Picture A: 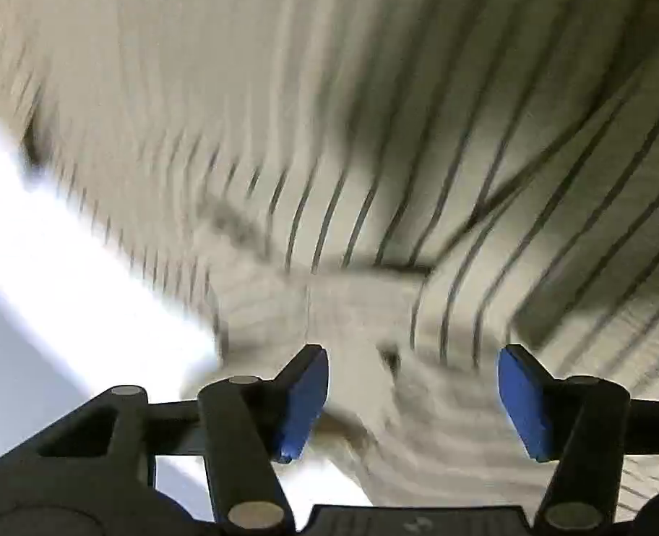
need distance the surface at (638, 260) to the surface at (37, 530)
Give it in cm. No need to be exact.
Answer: 14 cm
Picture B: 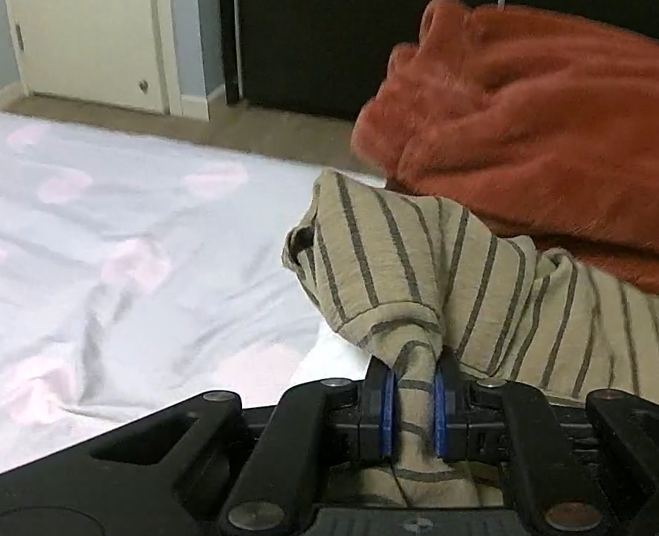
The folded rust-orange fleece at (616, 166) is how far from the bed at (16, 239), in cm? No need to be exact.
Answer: 51 cm
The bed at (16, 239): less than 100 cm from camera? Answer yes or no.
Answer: yes
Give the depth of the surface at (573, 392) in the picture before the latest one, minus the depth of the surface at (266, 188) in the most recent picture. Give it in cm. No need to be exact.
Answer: -42 cm
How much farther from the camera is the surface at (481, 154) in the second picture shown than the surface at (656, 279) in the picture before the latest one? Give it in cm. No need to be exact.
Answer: 11 cm
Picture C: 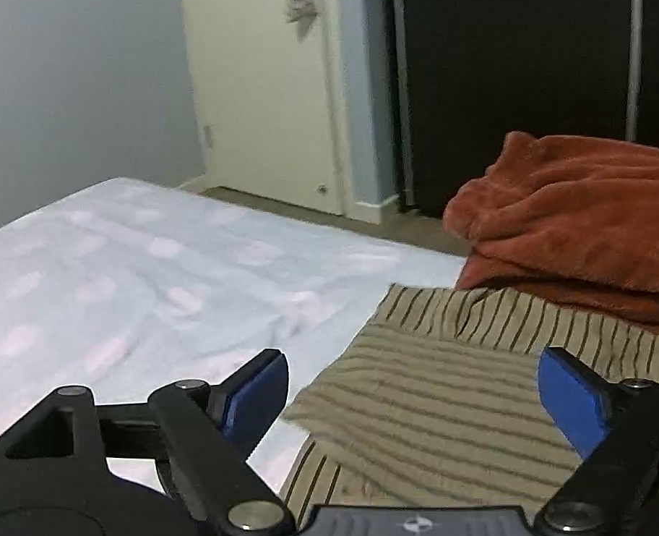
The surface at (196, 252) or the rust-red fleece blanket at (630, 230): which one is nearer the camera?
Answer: the rust-red fleece blanket at (630, 230)
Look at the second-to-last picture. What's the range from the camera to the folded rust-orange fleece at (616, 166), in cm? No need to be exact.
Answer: 21 cm
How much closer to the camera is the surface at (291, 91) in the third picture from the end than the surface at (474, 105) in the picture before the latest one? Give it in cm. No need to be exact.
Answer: 8 cm
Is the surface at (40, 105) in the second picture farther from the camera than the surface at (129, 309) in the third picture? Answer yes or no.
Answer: yes
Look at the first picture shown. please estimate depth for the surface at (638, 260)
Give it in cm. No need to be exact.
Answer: 12 cm
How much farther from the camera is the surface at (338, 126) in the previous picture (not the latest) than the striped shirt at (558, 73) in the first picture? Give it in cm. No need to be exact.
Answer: 137 cm
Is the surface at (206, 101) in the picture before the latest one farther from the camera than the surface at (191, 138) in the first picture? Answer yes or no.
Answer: yes
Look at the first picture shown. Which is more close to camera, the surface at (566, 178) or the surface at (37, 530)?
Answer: the surface at (37, 530)
